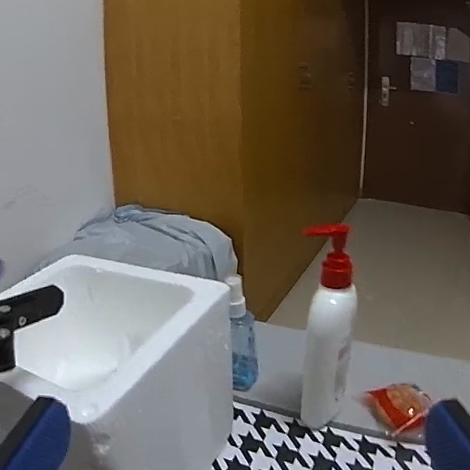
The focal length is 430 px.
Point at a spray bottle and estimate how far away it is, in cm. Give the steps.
Location: (329, 336)
Edges: (307, 326), (353, 327)
Span in pixels = sqrt((353 - 307)^2 + (327 - 326)^2) = 46 px
Actual span: about 4.1 cm
Distance = focal length * actual span / span in pixels = 430 * 4.1 / 46 = 38.3 cm
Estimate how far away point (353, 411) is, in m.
0.424
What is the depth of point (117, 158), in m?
1.645
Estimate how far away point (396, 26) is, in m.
3.037
